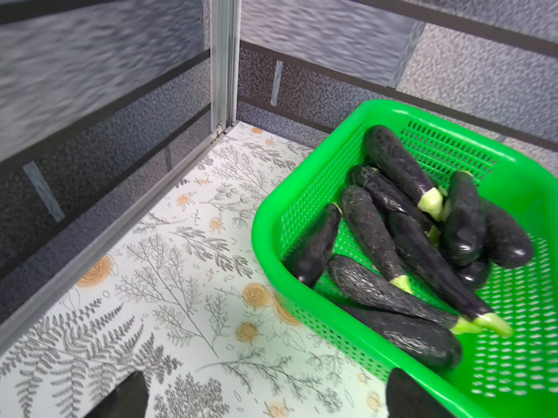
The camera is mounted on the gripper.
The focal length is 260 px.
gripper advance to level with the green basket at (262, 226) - 0.130m
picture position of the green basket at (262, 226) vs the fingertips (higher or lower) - higher
